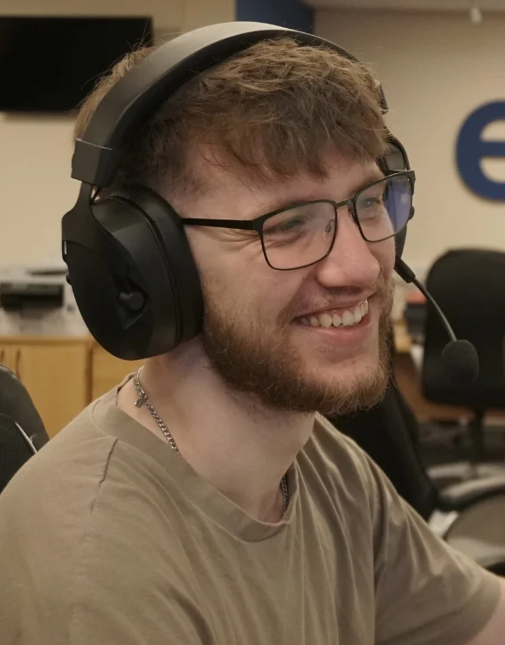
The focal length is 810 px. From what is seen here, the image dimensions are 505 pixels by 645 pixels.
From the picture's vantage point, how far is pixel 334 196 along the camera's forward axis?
799mm

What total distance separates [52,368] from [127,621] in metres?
3.22

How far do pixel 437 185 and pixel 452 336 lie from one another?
4.67m

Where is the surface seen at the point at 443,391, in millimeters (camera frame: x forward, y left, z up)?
(3963, -936, -336)

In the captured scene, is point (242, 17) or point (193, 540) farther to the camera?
point (242, 17)

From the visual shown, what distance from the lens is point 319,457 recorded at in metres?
1.03

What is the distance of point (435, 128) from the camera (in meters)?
5.38

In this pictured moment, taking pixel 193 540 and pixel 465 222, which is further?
pixel 465 222

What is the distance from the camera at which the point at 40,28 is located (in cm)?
420

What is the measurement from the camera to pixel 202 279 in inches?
31.6

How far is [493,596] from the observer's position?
3.40 feet

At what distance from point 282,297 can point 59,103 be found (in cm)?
379

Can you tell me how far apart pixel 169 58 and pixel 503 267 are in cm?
329

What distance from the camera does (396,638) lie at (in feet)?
3.39

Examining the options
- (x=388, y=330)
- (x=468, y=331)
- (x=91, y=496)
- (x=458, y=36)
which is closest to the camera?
(x=91, y=496)

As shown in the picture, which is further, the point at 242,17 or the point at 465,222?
the point at 465,222

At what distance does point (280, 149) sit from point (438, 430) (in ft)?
13.8

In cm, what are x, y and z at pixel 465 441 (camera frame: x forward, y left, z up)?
(475, -125, -70)

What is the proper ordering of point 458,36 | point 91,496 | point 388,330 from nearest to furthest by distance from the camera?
point 91,496 < point 388,330 < point 458,36

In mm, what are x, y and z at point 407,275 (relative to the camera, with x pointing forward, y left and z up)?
(986, -189, 57)

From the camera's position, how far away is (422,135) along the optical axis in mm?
5389

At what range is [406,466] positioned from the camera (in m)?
1.68

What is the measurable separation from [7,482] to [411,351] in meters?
3.49
